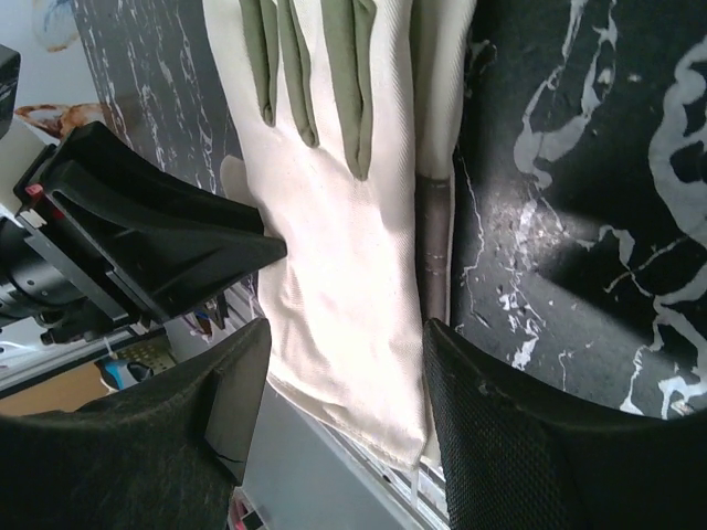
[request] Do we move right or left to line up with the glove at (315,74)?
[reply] Left
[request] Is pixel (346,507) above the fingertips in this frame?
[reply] No
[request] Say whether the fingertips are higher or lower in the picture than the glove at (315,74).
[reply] Lower
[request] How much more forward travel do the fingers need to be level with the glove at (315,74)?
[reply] 88 mm
